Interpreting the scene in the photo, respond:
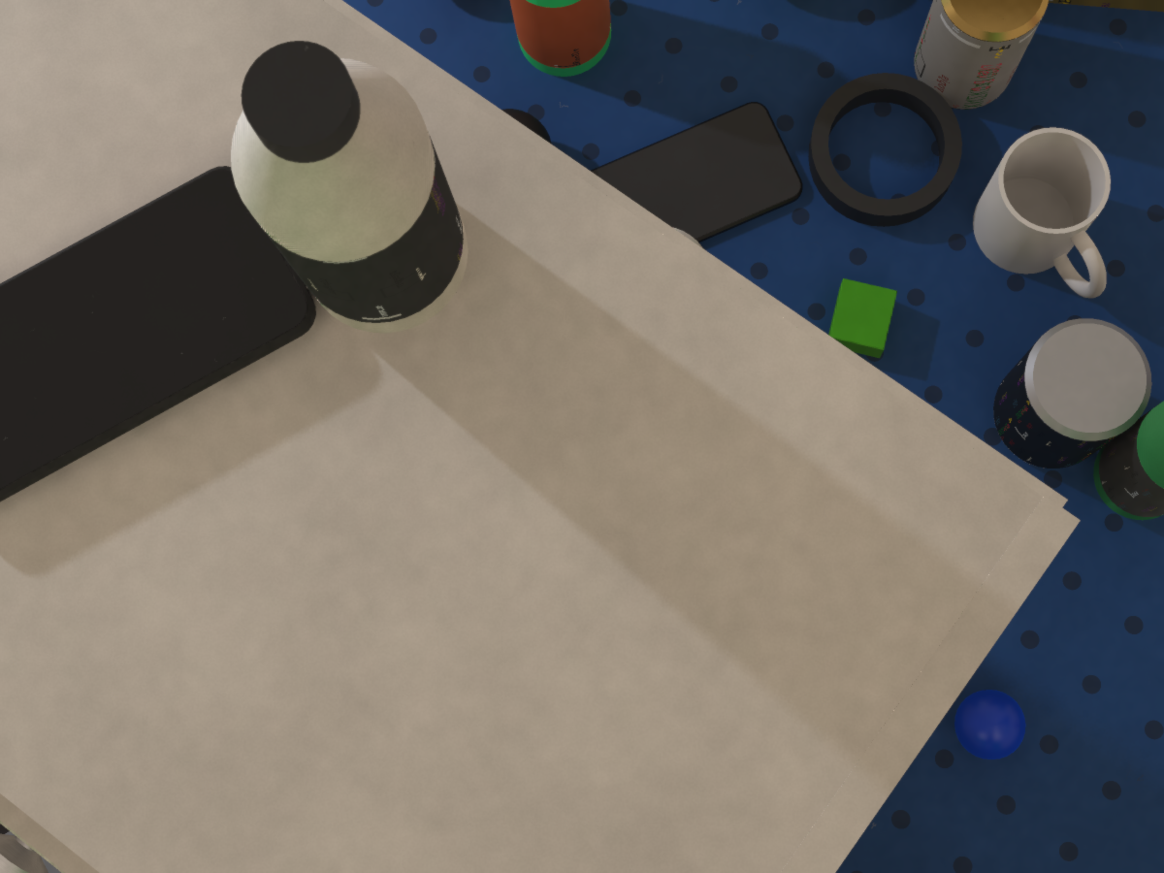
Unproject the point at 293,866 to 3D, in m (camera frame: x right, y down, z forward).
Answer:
(-0.096, 0.143, 0.583)

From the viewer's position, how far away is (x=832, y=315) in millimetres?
1160

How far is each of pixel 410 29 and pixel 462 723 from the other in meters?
0.731

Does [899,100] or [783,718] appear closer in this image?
[783,718]

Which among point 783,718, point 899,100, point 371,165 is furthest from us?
point 899,100

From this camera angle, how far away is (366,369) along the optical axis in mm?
612

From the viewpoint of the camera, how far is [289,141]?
468 millimetres

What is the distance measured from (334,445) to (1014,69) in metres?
0.687

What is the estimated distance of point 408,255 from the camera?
0.544m

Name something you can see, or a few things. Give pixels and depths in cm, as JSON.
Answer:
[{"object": "bottle", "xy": [348, 186], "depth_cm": 49.5}, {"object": "phone", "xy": [711, 173], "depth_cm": 117.3}]

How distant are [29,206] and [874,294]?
25.12 inches

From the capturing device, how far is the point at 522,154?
0.623 metres

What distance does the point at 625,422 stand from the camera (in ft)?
1.983

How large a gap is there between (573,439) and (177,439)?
138mm

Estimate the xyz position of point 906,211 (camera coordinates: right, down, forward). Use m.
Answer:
(0.211, -0.146, 1.146)

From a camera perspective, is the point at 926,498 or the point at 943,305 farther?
the point at 943,305

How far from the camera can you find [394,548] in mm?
600

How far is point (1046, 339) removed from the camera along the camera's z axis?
103.9cm
